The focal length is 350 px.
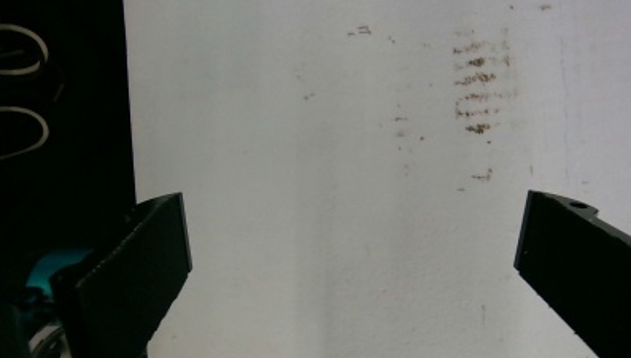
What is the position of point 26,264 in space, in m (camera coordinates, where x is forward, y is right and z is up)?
(0.315, -0.267, -0.079)

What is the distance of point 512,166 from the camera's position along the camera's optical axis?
0.785 ft

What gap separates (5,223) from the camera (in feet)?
0.993

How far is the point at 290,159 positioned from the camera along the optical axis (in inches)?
9.33

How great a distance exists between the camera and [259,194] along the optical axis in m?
0.237

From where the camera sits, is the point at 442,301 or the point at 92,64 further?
the point at 92,64

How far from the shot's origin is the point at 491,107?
23.8 cm

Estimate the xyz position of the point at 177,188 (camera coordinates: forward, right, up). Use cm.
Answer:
(23.6, -9.5, -0.7)

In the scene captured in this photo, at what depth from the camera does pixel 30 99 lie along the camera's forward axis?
30.5 centimetres

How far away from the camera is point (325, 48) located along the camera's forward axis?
23.7cm

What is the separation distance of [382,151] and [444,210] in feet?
0.195

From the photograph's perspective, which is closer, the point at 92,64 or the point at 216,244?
the point at 216,244

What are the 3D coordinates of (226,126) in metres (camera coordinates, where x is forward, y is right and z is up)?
(0.237, -0.061, 0.036)

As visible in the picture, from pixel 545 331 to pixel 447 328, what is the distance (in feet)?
0.230

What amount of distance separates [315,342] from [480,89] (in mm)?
209

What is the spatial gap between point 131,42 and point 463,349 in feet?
1.031

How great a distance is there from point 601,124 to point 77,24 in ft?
1.424

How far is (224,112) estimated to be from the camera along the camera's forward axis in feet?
0.777

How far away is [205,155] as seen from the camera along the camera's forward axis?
0.777 ft

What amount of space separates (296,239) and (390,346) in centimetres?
9.9
